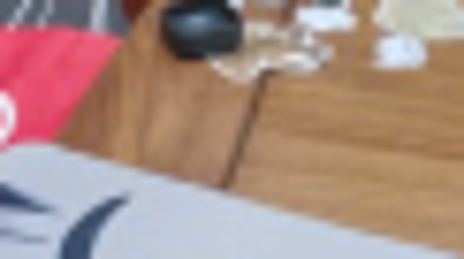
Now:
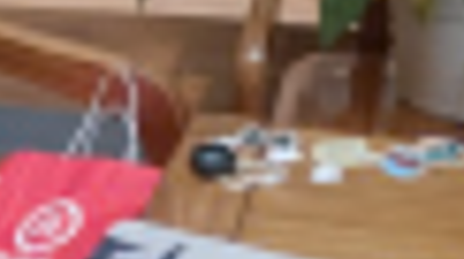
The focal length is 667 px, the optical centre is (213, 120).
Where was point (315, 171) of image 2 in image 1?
[380, 48]
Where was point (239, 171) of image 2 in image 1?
[247, 46]
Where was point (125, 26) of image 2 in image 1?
out of view
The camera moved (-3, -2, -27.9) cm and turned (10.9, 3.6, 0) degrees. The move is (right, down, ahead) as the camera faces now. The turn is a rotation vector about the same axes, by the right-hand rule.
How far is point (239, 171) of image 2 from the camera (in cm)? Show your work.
Match in image 1: (247, 46)
Lens distortion: small
Without the rotation = (247, 46) rotated by (-10.9, -3.6, 0) degrees = (205, 173)
Disparity in x = 205 - 239 = -34 px
Pixels from centre = 205 - 213 = -8 px
Depth = (focal length · move right - pixels from centre · move ahead) / disparity = (667 · (-3) - (-8) · (-27.9)) / (-34) = (-2001 - 223.2) / (-34) = -2224.2 / (-34) = 65.4 cm
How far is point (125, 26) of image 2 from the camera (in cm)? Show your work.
Match in image 1: out of view, so can't triangulate
Depth ≈ 178.0 cm
